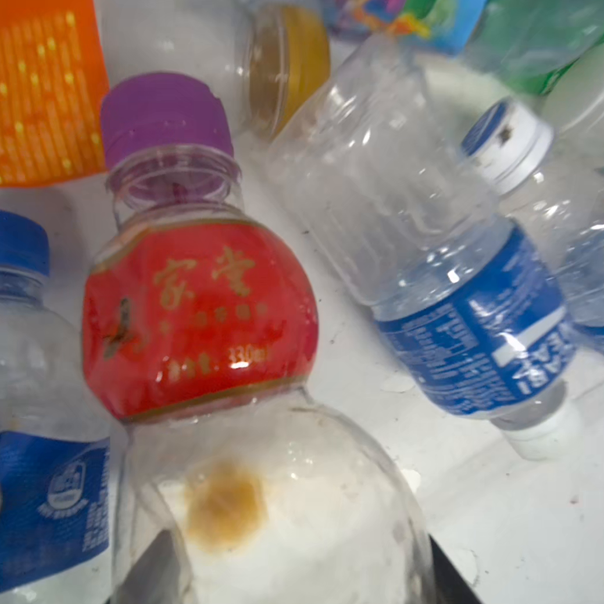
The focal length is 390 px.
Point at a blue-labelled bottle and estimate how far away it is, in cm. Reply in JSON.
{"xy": [411, 211], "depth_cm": 12.1}
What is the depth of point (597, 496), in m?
0.223
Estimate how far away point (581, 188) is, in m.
0.154
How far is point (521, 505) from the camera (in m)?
0.210
